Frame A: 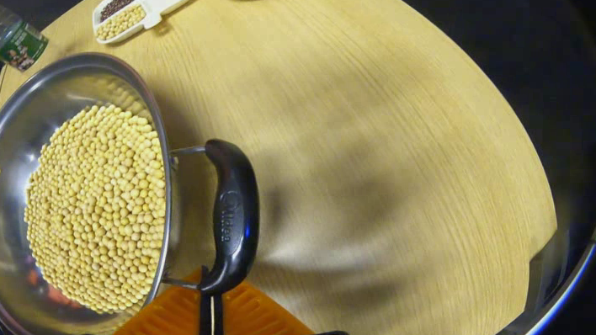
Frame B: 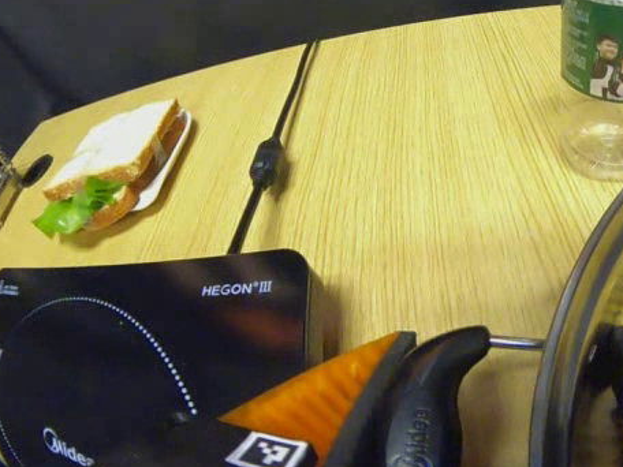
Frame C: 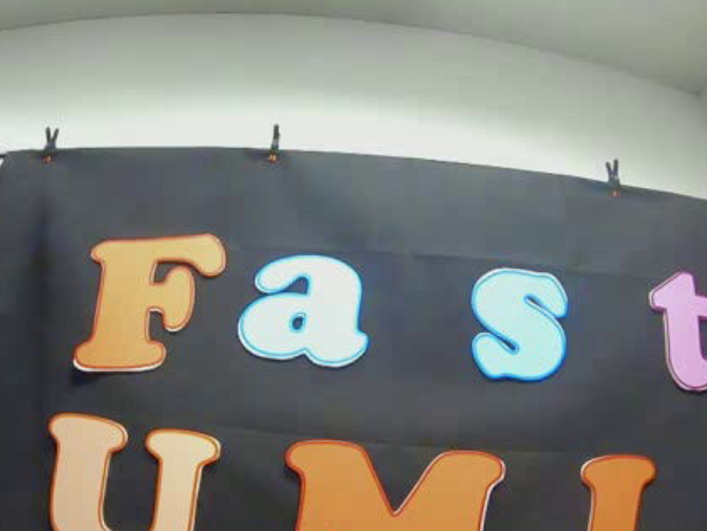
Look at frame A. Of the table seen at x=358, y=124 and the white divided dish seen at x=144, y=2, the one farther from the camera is the white divided dish.
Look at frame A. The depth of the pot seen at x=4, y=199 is 16.1 centimeters.
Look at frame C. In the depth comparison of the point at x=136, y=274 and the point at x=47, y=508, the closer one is the point at x=47, y=508.
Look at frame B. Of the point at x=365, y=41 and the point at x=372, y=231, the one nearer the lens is the point at x=372, y=231.
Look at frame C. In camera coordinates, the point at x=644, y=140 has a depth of 220.0 centimeters.
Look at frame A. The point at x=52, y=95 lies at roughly 17.1 centimeters from the camera.
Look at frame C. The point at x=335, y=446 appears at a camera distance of 79.9 centimeters.
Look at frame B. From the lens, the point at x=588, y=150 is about 17.3 centimeters away.
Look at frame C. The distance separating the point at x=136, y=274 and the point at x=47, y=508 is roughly 52.4 centimeters.
